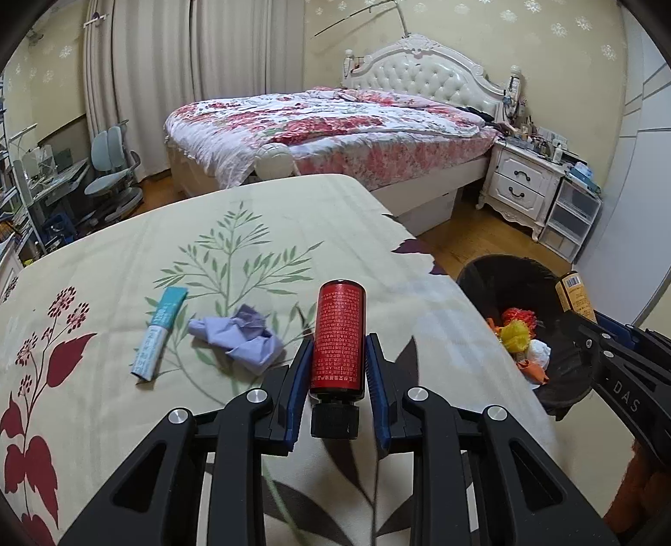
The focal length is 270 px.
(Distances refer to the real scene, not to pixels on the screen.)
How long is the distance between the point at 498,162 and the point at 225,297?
1.88m

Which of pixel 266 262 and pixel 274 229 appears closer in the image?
pixel 266 262

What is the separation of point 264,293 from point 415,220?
1210 mm

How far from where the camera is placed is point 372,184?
0.87 metres

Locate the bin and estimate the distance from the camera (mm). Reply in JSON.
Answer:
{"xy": [499, 274], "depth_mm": 392}

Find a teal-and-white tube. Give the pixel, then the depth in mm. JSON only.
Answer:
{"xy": [159, 330], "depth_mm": 167}

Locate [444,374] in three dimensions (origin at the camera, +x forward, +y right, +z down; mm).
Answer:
(165, 77, 71)

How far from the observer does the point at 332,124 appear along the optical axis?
74.3 centimetres

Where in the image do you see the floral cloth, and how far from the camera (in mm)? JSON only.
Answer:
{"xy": [119, 258], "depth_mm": 250}

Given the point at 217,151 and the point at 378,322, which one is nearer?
the point at 378,322

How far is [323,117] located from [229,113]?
0.64m

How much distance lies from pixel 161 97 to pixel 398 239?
2.83m

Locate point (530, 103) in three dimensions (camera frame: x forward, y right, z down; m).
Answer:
(1.287, 1.492, -1.315)

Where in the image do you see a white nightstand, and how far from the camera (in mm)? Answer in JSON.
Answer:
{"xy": [525, 184], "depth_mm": 1350}

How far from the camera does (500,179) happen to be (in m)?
1.48

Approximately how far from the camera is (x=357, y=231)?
0.29 m

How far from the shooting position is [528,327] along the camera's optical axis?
0.35 m

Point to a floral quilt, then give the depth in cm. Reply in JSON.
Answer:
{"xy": [335, 128], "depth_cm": 73.8}

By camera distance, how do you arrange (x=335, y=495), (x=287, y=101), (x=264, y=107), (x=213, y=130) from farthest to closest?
(x=287, y=101)
(x=264, y=107)
(x=213, y=130)
(x=335, y=495)

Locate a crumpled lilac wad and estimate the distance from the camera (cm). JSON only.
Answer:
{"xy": [240, 335], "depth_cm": 16.2}

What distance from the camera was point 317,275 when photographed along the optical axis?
0.23m

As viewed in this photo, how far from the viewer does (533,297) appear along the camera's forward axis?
378mm

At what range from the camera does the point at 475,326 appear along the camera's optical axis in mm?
200
